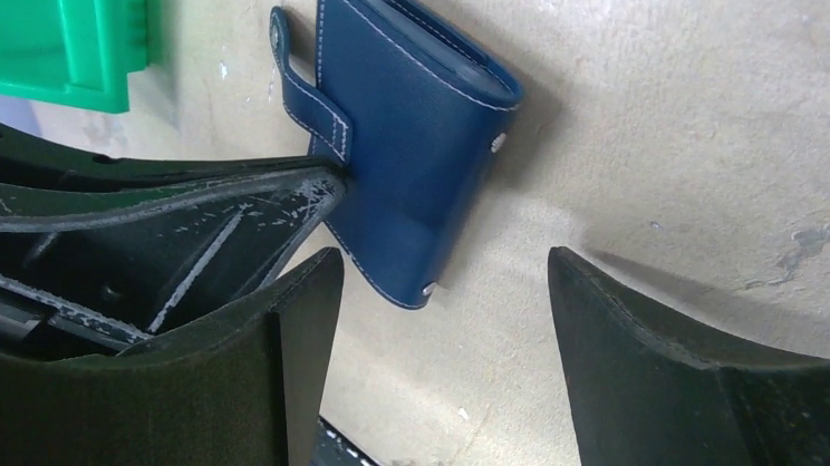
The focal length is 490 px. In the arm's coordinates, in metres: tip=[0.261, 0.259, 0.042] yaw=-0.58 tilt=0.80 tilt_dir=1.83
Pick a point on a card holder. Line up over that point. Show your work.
Card holder: pixel (406, 109)
Going straight down, the gripper lands at: (500, 221)
Offset right in the image ~ -0.018 m
Offset up in the image ~ 0.042 m
Image right, in the arm's axes = (cos(yaw), sin(yaw)) = (cos(-0.58), sin(-0.58)) = (0.836, -0.548)
Image up, in the arm's axes = (-sin(yaw), cos(yaw)) = (0.548, 0.836)
Move = offset right * image right + offset up * image up = -0.018 * (0.836, -0.548) + 0.042 * (0.548, 0.836) = (0.008, 0.045) m
New position = tip + move = (0.261, 0.259) + (0.008, 0.045) = (0.269, 0.304) m
Length of the move = sqrt(0.008**2 + 0.045**2) = 0.046 m
Lined up before the move (within 0.02 m)? 0.046 >= 0.02, so no
